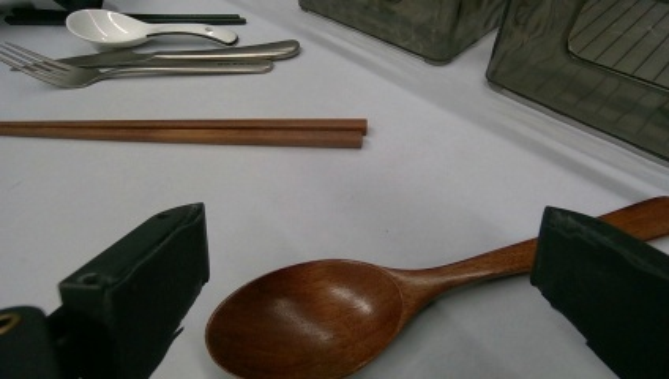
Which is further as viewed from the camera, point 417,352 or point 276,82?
point 276,82

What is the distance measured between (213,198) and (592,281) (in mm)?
148

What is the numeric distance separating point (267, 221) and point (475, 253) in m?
0.088

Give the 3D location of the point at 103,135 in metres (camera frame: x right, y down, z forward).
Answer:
(-0.135, -0.033, 0.200)

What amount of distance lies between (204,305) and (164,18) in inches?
10.62

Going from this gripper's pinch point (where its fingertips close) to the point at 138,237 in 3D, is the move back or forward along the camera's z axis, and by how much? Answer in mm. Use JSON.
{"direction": "back", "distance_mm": 43}

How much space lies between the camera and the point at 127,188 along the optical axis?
17.6 centimetres

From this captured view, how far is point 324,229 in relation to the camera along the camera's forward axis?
0.486 feet

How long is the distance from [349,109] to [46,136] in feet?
0.613

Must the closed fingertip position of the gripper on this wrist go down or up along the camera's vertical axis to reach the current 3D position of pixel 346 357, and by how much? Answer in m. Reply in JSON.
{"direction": "down", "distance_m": 0.043}

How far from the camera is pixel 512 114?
0.180 metres

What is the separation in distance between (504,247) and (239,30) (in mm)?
248

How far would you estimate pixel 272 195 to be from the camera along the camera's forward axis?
163 mm

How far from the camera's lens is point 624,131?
0.518ft

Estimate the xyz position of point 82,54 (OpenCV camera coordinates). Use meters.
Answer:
(-0.203, -0.111, 0.275)

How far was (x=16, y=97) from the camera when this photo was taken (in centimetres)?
24.4

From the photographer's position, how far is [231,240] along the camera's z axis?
0.150 m

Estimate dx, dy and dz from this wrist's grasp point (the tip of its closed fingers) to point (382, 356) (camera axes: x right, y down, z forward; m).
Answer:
(0.008, 0.047, 0.002)

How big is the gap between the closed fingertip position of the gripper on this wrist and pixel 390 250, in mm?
34

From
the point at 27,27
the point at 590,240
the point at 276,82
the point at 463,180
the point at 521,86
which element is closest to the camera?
the point at 590,240

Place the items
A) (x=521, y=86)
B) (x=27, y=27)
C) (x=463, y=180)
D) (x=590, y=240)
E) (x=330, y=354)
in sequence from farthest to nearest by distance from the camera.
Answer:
1. (x=27, y=27)
2. (x=521, y=86)
3. (x=463, y=180)
4. (x=330, y=354)
5. (x=590, y=240)

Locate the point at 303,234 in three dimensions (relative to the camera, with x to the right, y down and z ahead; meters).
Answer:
(-0.013, 0.019, 0.148)

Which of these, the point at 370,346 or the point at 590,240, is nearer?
the point at 590,240

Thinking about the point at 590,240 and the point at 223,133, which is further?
the point at 223,133

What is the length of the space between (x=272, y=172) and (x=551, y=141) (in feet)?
0.453

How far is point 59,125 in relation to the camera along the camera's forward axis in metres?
0.208

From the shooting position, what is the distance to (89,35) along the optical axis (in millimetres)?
262
